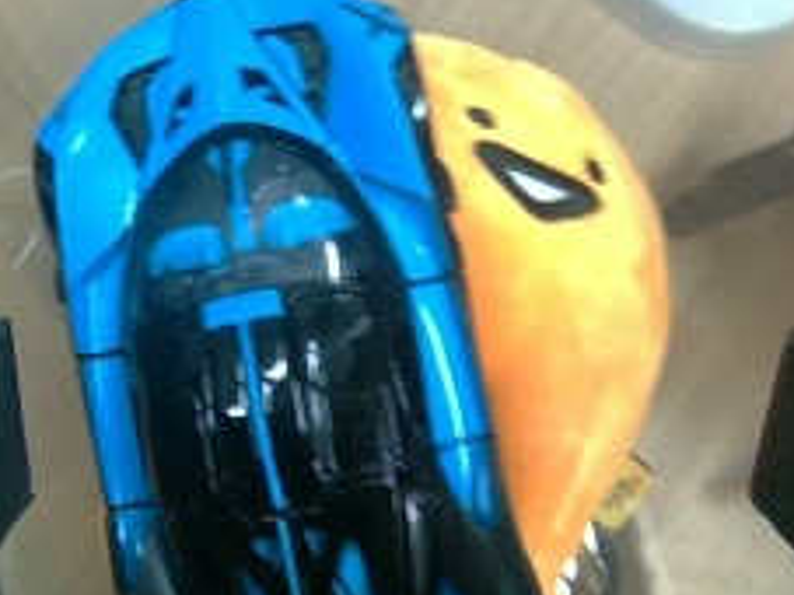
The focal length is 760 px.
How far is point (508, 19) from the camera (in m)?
0.26
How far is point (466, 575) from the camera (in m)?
0.11
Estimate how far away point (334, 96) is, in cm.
12.1
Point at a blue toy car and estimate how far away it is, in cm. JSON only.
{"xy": [327, 582], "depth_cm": 10.8}
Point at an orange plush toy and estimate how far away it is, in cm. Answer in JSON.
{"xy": [557, 229], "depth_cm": 14.2}
